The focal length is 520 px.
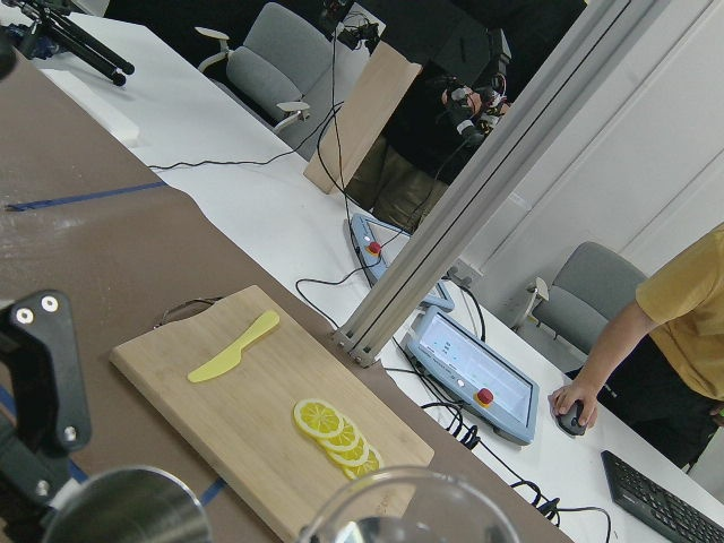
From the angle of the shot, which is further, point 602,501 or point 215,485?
point 602,501

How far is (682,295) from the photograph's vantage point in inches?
49.90

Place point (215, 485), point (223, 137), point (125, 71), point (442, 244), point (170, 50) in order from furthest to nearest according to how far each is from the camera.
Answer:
point (170, 50) > point (223, 137) > point (125, 71) > point (442, 244) > point (215, 485)

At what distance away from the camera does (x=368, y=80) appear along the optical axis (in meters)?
1.277

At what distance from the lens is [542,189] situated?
2.421 m

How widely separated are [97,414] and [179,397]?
7.4 cm

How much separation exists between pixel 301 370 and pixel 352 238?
0.656 metres

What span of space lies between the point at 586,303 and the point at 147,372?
2159mm

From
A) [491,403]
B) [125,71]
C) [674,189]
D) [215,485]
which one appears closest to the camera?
[215,485]

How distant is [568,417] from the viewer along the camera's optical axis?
1.148m

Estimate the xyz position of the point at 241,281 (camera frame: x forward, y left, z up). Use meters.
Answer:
(0.746, 0.174, -0.016)

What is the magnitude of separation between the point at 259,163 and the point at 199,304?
732mm

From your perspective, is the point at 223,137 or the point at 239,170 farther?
the point at 223,137

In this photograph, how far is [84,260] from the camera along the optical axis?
614 mm

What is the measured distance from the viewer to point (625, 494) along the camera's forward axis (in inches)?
40.96

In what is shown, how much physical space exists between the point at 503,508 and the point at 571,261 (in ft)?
5.894

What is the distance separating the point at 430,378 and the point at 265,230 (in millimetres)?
451

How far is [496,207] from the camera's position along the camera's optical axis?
609 mm

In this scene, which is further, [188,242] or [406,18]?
[406,18]

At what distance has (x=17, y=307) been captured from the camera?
0.602 feet

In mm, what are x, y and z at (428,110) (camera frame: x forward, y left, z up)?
(1587, -196, 484)

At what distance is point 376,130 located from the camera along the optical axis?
53.19 inches

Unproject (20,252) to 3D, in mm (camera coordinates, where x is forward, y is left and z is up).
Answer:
(572, 375, 18)
